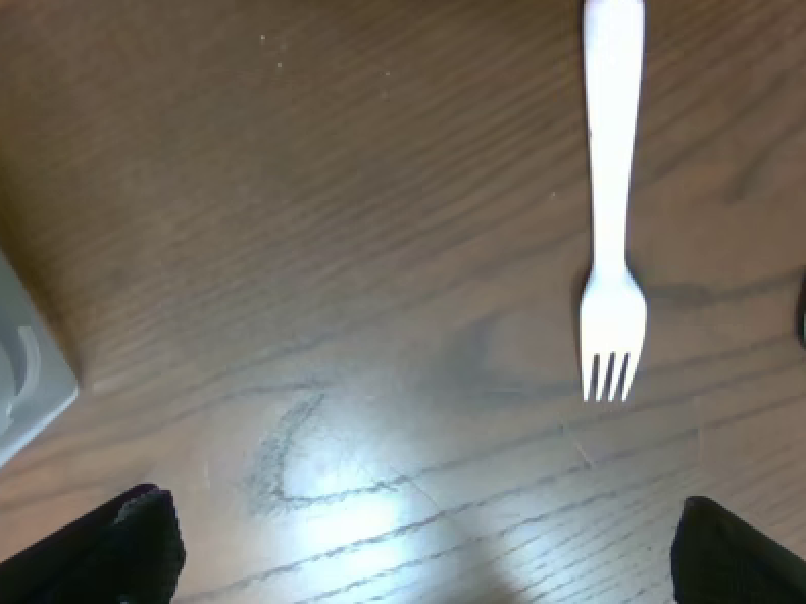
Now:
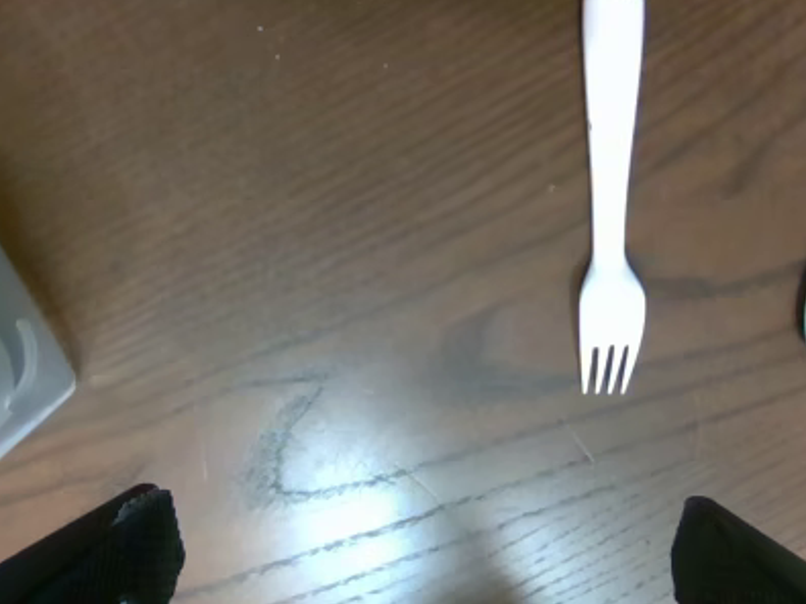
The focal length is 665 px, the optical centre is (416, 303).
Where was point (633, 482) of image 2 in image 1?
[634, 489]
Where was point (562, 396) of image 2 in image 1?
[563, 403]
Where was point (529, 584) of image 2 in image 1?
[531, 590]
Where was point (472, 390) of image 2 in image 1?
[473, 397]
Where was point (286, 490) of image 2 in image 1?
[288, 496]
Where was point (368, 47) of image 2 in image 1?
[370, 56]
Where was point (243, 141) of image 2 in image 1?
[246, 149]
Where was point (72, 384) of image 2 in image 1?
[74, 391]
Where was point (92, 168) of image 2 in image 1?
[95, 175]
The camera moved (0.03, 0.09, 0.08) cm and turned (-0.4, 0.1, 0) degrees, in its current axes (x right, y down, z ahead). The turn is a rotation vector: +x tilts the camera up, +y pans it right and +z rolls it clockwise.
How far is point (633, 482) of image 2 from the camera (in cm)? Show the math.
Match in image 1: (634, 489)
Lens distortion: small
Without the rotation = (634, 489) rotated by (0.4, -0.1, 0) degrees = (632, 484)
Shift in y = 484 - 482 = 2 px, too small to triangulate
Depth by eye: about 27.9 cm
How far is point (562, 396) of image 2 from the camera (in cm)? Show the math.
Match in image 1: (563, 403)
Lens distortion: small
Without the rotation = (563, 403) rotated by (0.4, -0.1, 0) degrees = (562, 398)
Shift in y = 398 - 396 = 2 px, too small to triangulate
Depth by eye: about 27.1 cm
